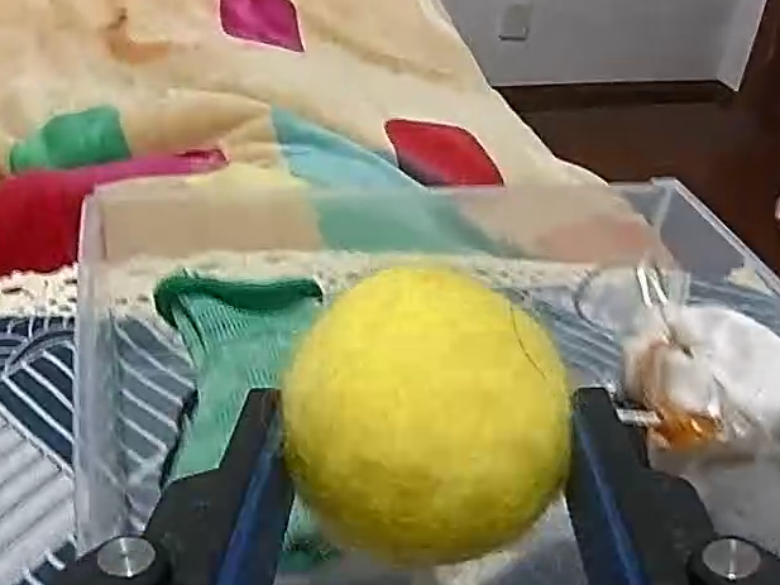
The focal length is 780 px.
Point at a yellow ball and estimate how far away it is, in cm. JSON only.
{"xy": [427, 393], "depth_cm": 10.5}
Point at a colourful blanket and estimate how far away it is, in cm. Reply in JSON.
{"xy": [68, 73], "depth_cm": 61.5}
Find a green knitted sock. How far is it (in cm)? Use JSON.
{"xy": [238, 331], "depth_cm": 22.2}
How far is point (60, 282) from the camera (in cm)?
32.5
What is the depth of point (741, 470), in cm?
20.1
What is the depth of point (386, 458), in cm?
10.2
